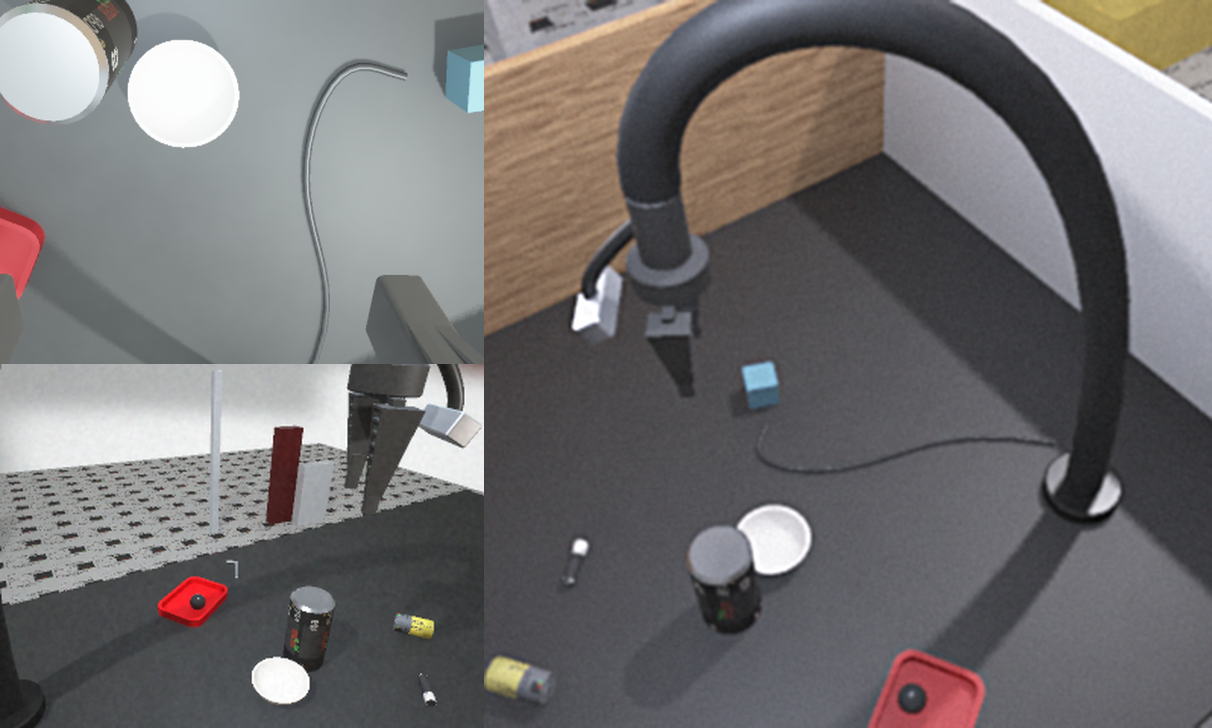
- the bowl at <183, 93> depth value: 38 centimeters
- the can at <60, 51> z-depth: 24 centimeters
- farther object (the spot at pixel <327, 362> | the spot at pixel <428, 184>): the spot at pixel <327, 362>
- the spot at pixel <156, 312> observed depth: 49 centimeters
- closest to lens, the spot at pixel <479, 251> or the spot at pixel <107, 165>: the spot at pixel <107, 165>
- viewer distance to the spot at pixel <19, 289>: 45 centimeters
